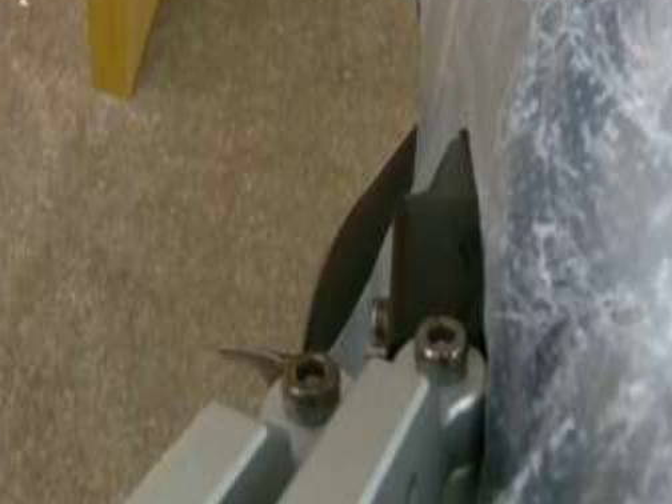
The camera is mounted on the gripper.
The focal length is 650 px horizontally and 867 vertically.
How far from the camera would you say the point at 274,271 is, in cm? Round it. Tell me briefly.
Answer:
Depth: 43 centimeters.
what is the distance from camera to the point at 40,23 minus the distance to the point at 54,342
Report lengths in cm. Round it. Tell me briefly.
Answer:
By about 6 centimeters.
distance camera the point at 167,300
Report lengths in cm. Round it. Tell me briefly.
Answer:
About 41 centimeters.
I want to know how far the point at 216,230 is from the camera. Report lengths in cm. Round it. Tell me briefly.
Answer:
About 43 centimeters.
